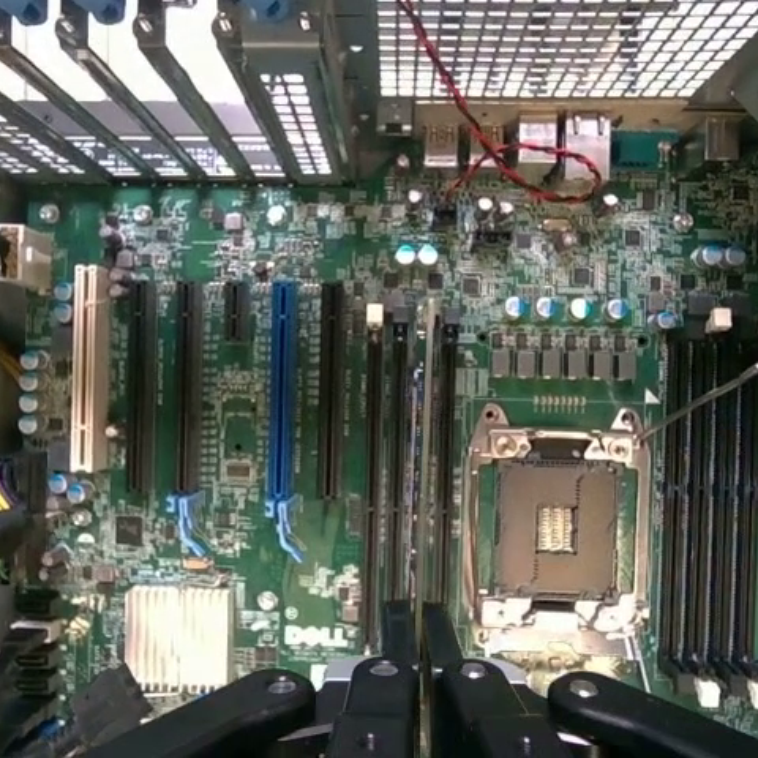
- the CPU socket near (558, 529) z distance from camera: 261 millimetres
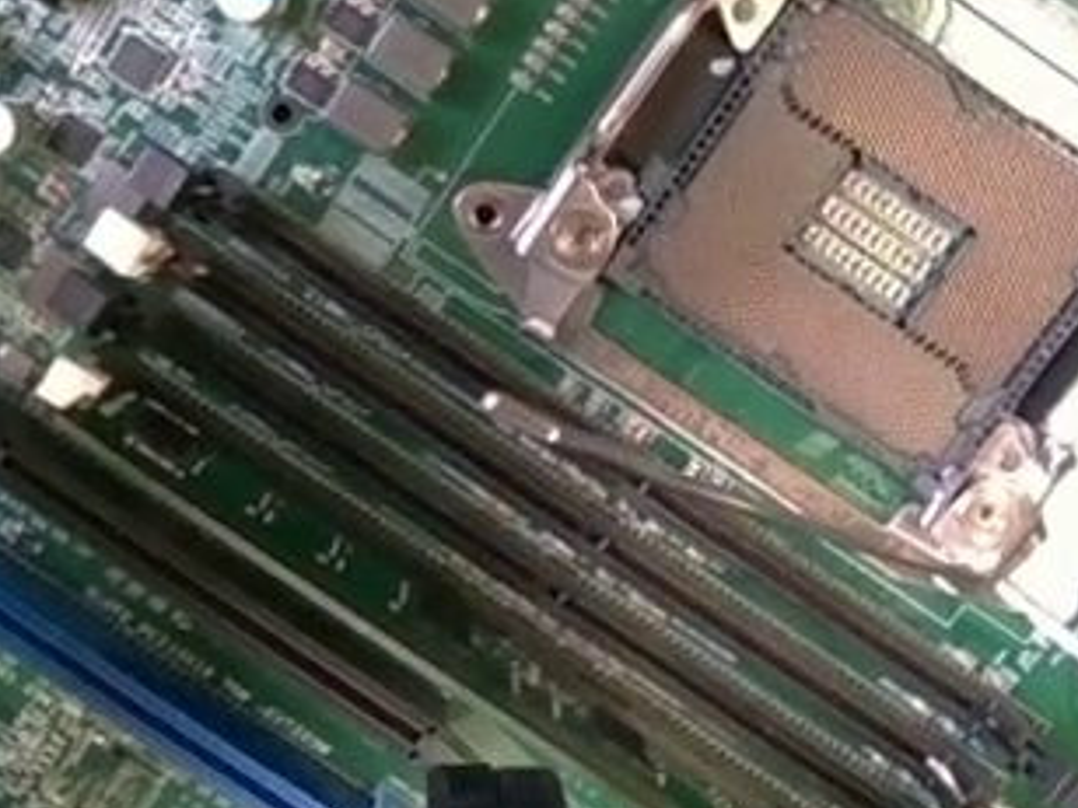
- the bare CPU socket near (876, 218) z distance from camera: 195 millimetres
